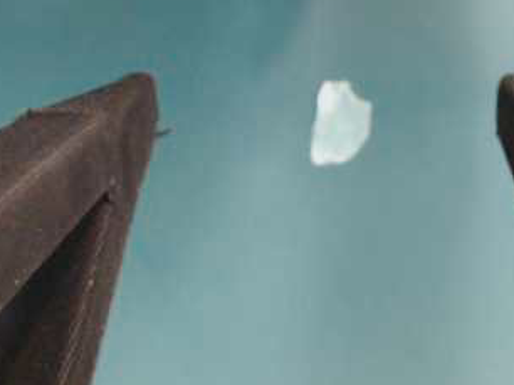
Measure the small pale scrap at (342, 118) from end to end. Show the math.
Real size ~ 1.8 cm
Edges: (337, 166), (347, 80)
Size in pixels = sqrt((347 - 337)**2 + (166 - 80)**2) = 87 px
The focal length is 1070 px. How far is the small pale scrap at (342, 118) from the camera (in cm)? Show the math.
Distance from the camera = focal length * real size / size in pixels = 1070 * 1.8 / 87 = 22.1 cm
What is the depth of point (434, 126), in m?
0.230
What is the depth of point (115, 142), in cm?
13.9
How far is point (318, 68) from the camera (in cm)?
23.1
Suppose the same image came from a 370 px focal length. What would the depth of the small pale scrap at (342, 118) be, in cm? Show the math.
Distance from the camera = focal length * real size / size in pixels = 370 * 1.8 / 87 = 7.7 cm
